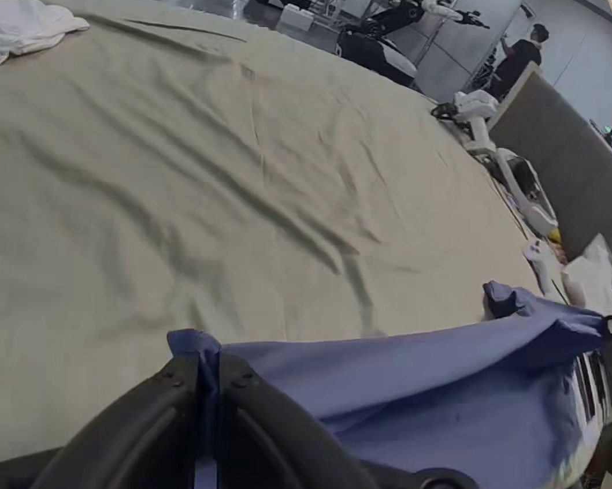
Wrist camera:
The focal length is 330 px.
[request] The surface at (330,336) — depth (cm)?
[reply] 28.6cm
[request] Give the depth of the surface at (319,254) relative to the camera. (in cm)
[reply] 33.6cm
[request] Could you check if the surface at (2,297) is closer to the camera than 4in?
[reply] no
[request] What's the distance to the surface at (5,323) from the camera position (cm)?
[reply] 14.8cm
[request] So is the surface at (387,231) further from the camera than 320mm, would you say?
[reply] yes
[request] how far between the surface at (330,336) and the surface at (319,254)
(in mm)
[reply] 87mm
